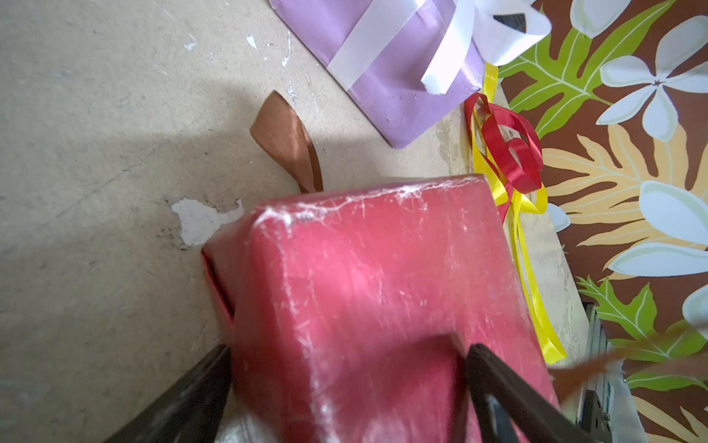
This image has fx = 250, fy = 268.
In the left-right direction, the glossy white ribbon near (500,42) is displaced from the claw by 4 inches right.
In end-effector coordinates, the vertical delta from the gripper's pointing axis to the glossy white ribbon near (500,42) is 4 inches up.
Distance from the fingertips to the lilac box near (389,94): 6 inches.
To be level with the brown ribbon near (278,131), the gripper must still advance 4 inches.
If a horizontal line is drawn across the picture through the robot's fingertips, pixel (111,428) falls below it.
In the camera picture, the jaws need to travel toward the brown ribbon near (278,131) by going up.
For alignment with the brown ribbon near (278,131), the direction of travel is left.
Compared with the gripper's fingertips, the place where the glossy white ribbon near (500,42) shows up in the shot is higher.
